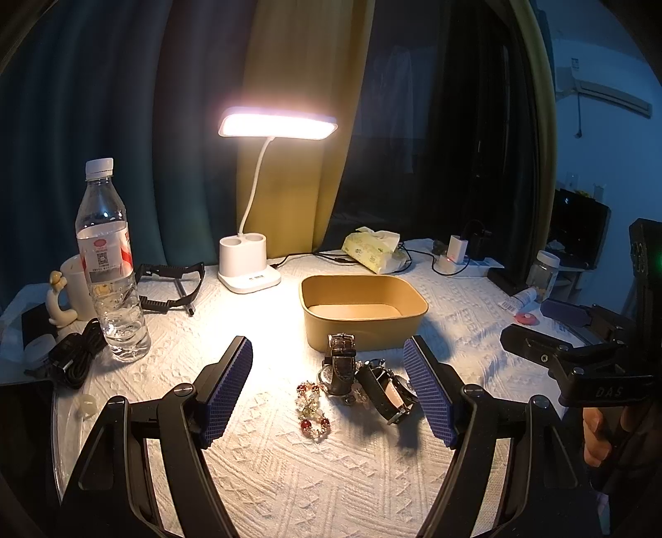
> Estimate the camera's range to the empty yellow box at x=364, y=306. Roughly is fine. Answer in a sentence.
From the viewpoint of this photo, the empty yellow box at x=364, y=306 is 398 millimeters away.
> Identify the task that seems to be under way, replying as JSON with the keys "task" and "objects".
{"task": "picking up accessories, probably to put them in the container", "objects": ["watches", "beaded bracelet", "open container"]}
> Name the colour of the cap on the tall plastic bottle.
White
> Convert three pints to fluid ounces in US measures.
Three US pints are 48 US fluid ounces.
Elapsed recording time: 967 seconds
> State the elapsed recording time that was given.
The elapsed recording time is 967 seconds.
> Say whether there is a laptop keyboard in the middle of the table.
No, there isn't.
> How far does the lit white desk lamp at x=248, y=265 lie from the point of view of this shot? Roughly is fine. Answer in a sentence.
The distance between the lens and the lit white desk lamp at x=248, y=265 is 442 millimeters.
